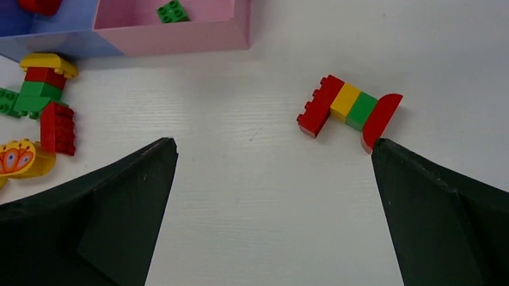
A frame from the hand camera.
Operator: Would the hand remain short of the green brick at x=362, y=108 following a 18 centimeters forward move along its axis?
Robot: No.
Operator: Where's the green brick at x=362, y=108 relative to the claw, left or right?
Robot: Right.
